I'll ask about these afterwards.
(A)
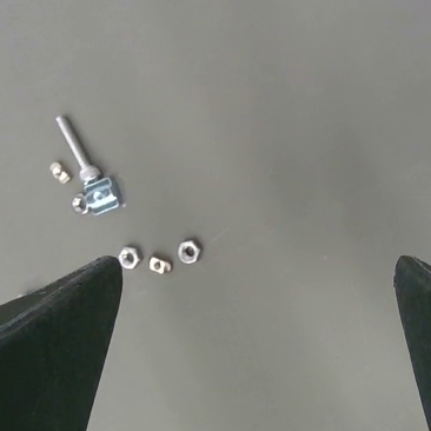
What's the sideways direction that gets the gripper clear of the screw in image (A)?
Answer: right
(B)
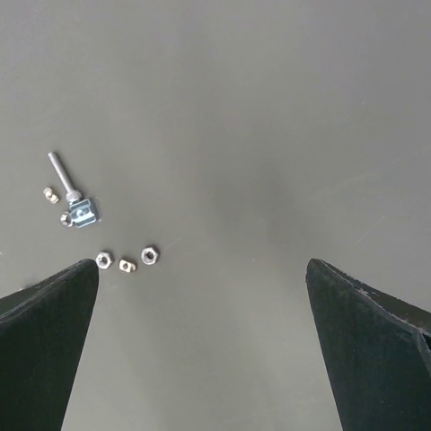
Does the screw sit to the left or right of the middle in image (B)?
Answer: left
